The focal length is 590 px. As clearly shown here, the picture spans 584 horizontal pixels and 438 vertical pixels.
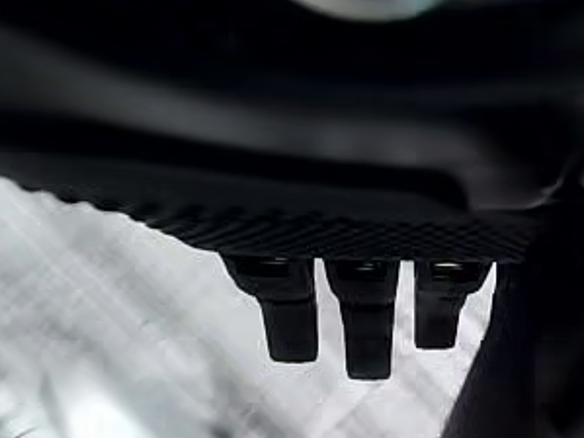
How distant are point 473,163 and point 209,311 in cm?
50.7

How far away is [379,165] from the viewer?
64 millimetres

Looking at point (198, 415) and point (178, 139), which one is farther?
point (198, 415)

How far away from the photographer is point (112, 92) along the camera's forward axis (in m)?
0.064

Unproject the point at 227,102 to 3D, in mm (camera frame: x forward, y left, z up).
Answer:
(63, 6, 11)

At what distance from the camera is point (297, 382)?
1.782 ft

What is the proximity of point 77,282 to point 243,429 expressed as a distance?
185mm

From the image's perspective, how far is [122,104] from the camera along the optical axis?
65mm

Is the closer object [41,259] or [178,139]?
[178,139]

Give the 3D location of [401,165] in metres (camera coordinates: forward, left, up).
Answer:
(0.064, -0.011, 0.006)

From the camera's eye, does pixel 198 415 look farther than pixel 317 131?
Yes

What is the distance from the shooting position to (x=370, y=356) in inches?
6.30

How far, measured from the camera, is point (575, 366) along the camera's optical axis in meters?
0.058

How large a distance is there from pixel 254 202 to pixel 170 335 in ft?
1.631

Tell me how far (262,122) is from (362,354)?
10.8 cm

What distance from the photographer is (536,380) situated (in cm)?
6.2

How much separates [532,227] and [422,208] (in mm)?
15

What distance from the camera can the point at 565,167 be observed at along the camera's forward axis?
6.0cm

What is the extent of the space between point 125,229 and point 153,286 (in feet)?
0.170

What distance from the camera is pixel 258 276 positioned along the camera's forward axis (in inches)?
4.59

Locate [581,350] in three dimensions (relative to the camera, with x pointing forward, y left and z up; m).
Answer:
(0.058, -0.031, -0.014)
